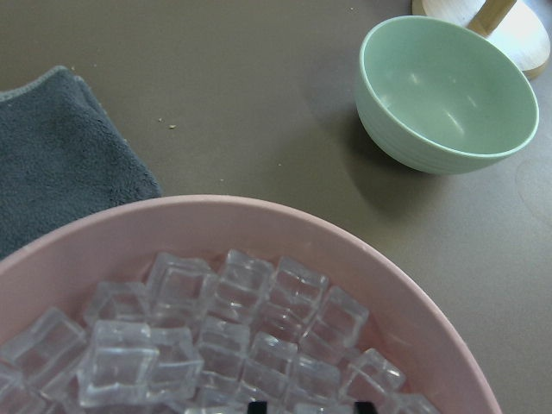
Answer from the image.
The estimated depth of the spot at pixel (305,84) from the camera is 331 mm.
The camera sees the spot at pixel (400,377) at a depth of 167 mm.
Between the spot at pixel (39,201) and the spot at pixel (87,32), the distance is 157 mm.
